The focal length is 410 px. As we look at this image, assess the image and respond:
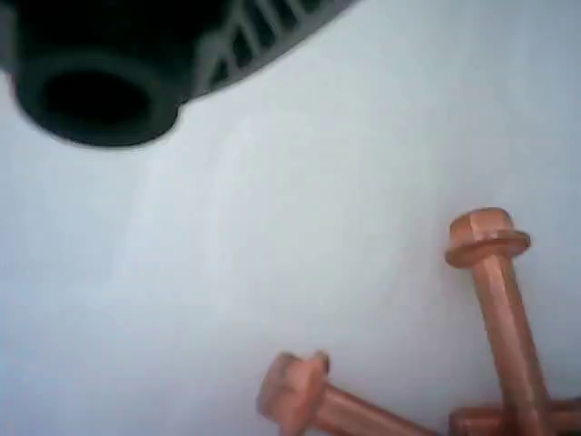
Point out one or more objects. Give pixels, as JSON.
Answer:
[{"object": "white foam mat", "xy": [300, 209]}, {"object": "black sleeve", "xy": [92, 95]}]

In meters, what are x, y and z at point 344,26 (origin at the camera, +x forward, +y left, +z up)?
(0.211, -0.030, 0.094)

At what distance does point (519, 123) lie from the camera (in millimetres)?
220

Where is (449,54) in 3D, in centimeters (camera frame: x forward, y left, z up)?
(21.2, -8.4, 8.0)

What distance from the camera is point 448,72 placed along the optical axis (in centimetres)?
21.4

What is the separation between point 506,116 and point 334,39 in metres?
0.099

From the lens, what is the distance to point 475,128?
0.722ft

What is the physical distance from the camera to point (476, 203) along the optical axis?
22.9 cm

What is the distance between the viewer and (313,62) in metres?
0.214

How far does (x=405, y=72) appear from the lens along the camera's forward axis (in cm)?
21.5

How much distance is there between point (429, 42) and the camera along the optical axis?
21.2 cm

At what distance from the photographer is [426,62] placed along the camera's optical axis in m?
0.214
